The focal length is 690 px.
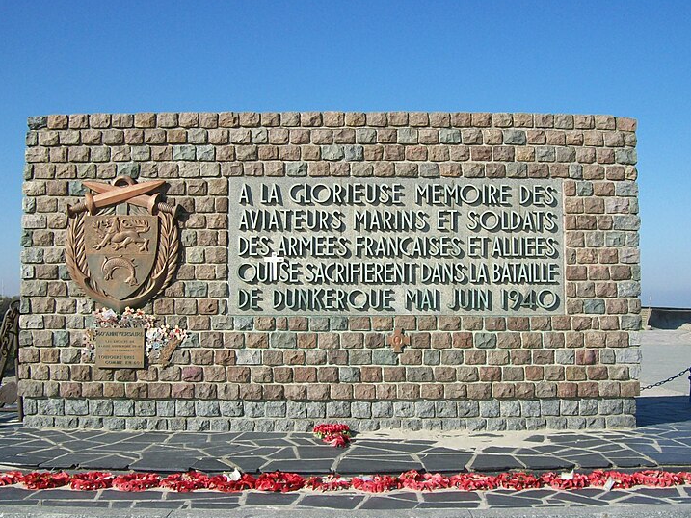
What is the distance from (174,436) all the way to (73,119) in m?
4.11

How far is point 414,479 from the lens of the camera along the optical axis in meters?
6.19

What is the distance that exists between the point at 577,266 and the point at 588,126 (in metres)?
1.74

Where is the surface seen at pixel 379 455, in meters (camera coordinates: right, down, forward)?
(0.34, 2.01, 7.06)

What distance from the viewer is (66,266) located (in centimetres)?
850

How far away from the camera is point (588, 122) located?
8622mm

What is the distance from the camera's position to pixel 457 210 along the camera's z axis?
8.53 meters

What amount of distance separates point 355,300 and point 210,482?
307cm

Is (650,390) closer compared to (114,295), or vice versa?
(114,295)

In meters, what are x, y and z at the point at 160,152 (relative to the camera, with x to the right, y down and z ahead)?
(-2.29, -1.32, 8.54)

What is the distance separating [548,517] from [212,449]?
3617 mm

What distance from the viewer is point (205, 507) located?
545 centimetres

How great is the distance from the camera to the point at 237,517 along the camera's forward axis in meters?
5.21

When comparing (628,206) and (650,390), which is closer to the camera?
(628,206)

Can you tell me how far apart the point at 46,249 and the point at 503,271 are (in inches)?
222

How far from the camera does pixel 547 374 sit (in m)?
8.38

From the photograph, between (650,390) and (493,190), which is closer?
(493,190)

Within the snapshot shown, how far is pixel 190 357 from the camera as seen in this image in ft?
27.5

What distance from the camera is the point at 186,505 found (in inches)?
218

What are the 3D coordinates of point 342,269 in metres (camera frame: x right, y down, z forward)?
(-0.04, 0.12, 8.43)

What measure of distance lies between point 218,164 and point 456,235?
10.0 feet
